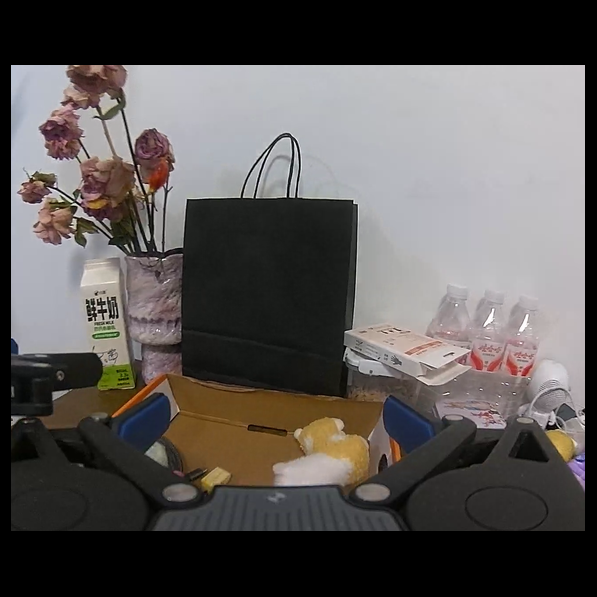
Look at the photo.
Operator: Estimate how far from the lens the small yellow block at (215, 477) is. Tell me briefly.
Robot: The depth is 12.9 inches.
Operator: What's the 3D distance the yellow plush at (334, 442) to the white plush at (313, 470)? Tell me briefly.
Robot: It comes to 2.0 inches.
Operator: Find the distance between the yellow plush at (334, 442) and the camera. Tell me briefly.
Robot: Close to 13.8 inches.
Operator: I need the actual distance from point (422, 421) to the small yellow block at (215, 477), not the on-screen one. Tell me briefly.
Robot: It's about 12.4 inches.
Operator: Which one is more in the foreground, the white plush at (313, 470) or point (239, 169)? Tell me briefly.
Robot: The white plush at (313, 470), it seems.
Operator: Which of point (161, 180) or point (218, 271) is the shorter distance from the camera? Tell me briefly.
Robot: Point (161, 180) is closer to the camera.
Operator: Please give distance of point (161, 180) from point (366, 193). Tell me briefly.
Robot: Roughly 11.8 inches in a straight line.
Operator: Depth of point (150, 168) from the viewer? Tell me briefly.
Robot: Looks like 14.6 inches.
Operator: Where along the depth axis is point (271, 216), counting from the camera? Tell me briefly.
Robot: That's 16.5 inches.
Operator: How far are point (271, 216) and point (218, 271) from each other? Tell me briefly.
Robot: Somewhere around 4.4 inches.
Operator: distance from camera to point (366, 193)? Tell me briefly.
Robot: I'd say 18.9 inches.
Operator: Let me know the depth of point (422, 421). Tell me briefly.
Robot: Close to 3.8 inches.
